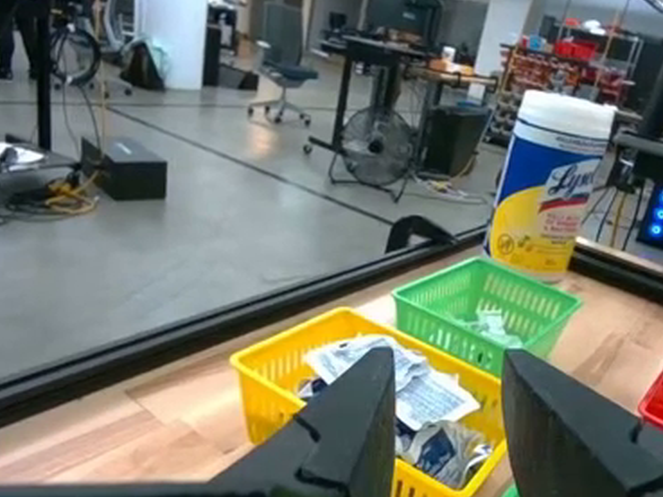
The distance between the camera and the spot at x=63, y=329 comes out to 1.98 m.
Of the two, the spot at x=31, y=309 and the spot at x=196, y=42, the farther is the spot at x=196, y=42.
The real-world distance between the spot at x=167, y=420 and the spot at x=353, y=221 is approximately 2.79 m.
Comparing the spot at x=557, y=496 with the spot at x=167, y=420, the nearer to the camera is the spot at x=557, y=496.
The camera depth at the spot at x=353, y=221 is 3.17 m.
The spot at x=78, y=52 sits 4.14 m from the camera.
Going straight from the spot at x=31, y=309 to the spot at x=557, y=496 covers 2.25 m.
